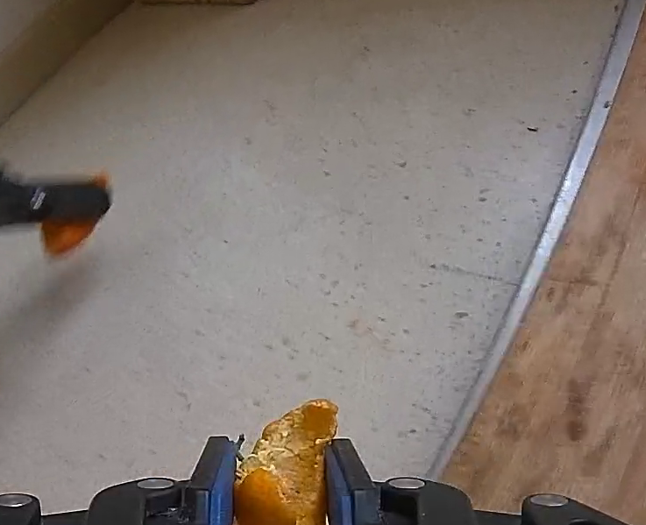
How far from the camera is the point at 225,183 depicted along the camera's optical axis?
1.014 ft

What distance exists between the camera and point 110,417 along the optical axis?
0.773 ft

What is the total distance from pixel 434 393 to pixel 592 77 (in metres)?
0.168

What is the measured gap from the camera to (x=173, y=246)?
292mm

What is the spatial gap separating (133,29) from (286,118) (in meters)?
0.265

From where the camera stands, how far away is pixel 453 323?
21.2cm

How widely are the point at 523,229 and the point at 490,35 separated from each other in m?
0.141

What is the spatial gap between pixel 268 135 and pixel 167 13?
255 mm

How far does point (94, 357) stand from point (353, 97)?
0.174 meters

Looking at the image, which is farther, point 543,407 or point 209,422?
point 209,422

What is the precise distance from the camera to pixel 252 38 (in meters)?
0.413

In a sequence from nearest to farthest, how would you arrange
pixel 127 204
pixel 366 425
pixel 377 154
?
pixel 366 425, pixel 377 154, pixel 127 204

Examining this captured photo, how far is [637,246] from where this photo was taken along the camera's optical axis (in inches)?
6.97

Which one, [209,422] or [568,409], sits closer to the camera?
[568,409]

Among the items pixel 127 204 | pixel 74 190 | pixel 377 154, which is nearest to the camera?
pixel 74 190

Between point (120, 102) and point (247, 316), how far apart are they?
24.3 centimetres

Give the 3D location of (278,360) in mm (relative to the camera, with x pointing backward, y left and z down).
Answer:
(-227, 15, 34)

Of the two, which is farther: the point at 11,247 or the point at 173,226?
the point at 11,247

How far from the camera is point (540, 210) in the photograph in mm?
230

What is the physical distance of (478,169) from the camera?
25.6cm

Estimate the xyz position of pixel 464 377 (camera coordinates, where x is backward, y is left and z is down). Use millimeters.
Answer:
(-197, -44, 35)

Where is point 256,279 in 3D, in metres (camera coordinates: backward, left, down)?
(-0.258, 0.026, 0.006)

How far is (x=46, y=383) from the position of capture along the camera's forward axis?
10.30 inches
